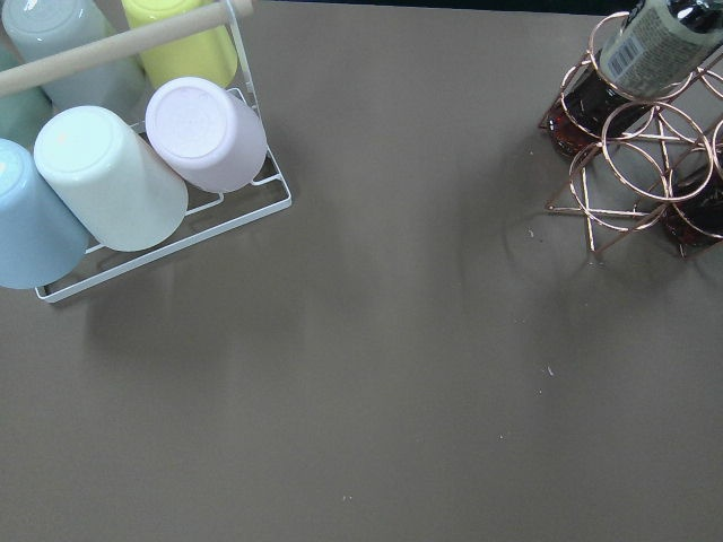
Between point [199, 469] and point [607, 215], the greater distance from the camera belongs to point [607, 215].
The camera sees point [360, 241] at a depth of 48.0 cm.
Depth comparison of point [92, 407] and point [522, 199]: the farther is point [522, 199].
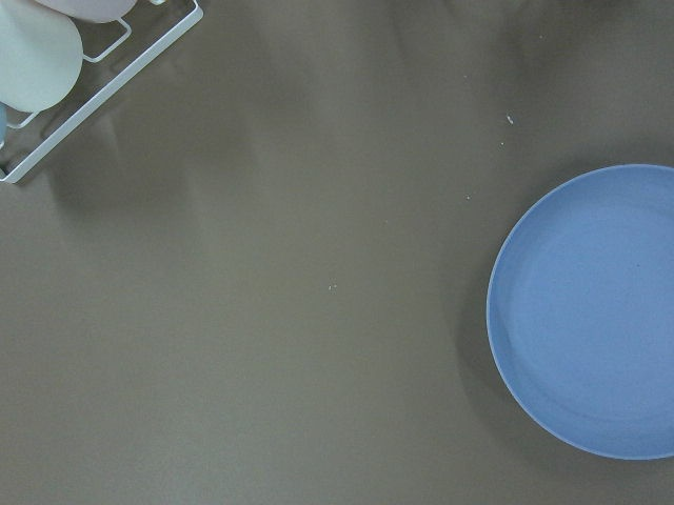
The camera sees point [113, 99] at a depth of 42.5 cm.
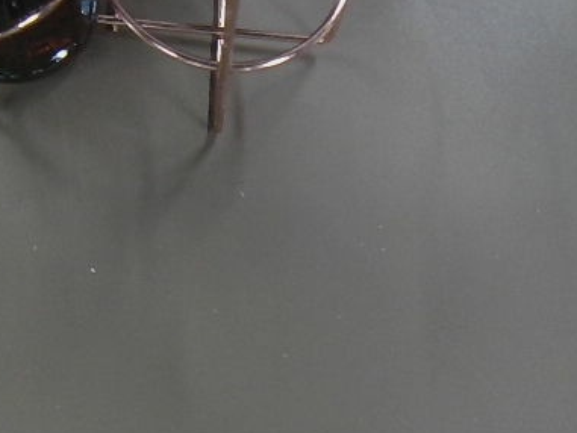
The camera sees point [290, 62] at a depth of 31.2 cm.
